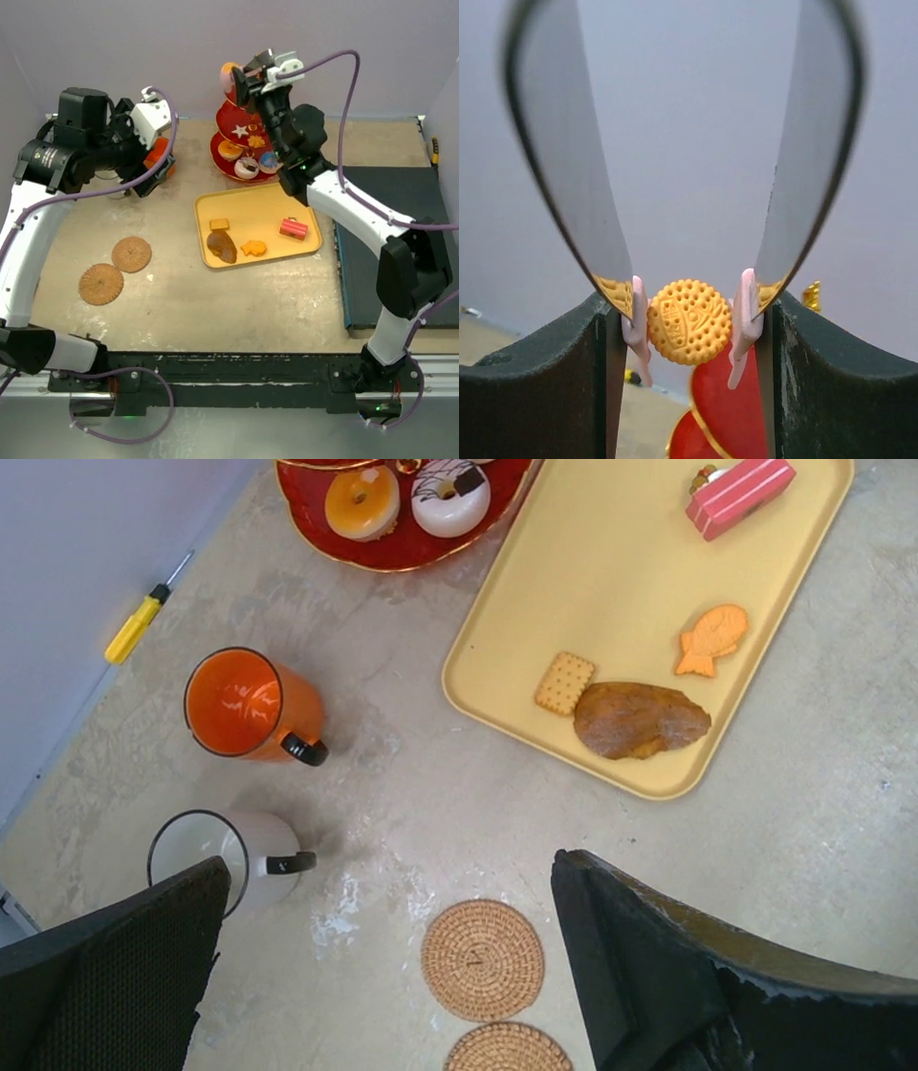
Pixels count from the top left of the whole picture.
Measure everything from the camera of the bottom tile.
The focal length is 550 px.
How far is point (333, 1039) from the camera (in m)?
0.47
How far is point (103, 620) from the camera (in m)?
0.55
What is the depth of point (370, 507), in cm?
46.9
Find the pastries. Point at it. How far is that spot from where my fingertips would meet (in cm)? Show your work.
Where the fingertips would meet: pixel (398, 863), depth ≈ 14.8 cm
Pastries: pixel (634, 718), depth ≈ 41.3 cm
Ahead = object depth - fingertip depth = 41.3 - 14.8 = 26.5 cm
Right of the fingertips ≈ 16.4 cm
Down from the fingertips ≈ -6.4 cm
Straight-line distance = √(ahead² + right² + down²) = √(26.5² + 16.4² + (-6.4)²) = 31.8 cm
